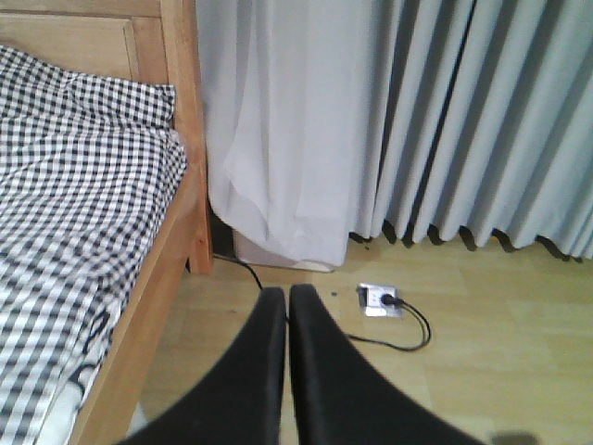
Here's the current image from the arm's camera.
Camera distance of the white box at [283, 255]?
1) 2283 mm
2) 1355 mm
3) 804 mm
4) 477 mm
2
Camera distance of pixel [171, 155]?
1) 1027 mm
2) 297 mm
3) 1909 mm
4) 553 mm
1
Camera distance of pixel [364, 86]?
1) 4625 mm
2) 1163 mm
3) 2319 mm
2
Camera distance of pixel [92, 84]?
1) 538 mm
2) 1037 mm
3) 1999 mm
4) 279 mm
2
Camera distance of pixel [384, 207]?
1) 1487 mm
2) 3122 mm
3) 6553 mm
1
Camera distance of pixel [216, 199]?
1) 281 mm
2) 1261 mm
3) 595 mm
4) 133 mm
2
